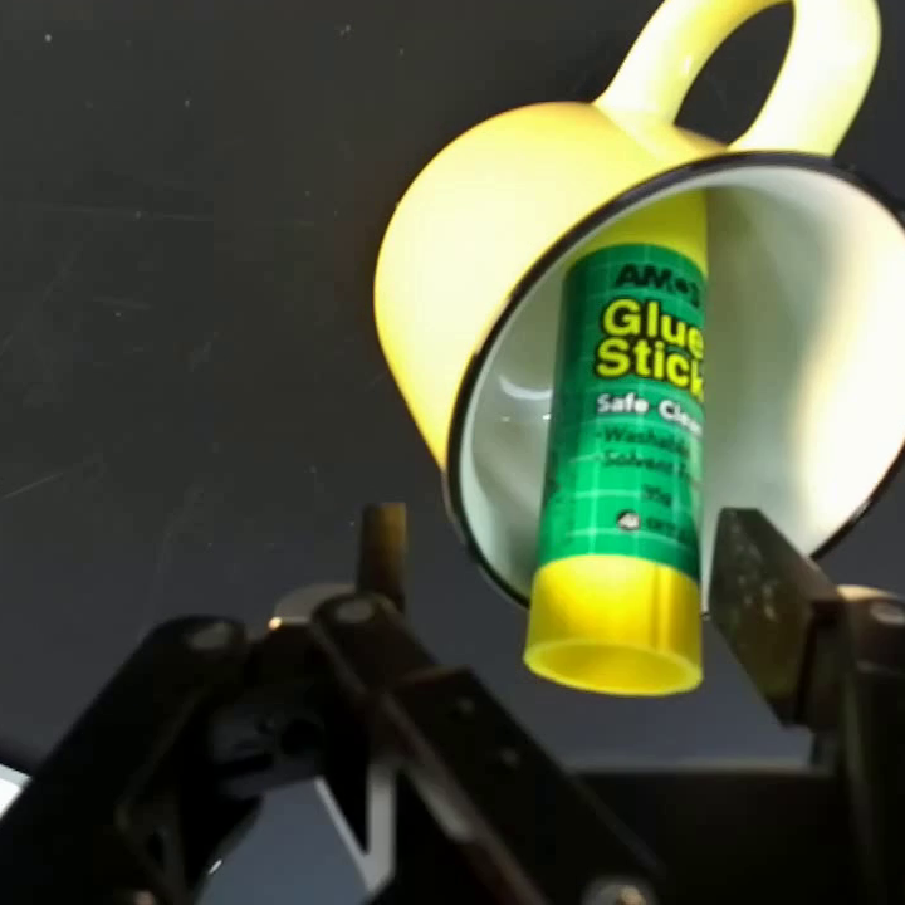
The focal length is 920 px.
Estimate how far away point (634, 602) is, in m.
0.148
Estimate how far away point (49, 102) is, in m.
0.189
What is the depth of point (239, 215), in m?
0.209
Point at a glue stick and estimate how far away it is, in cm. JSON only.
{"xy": [615, 595], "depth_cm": 14.9}
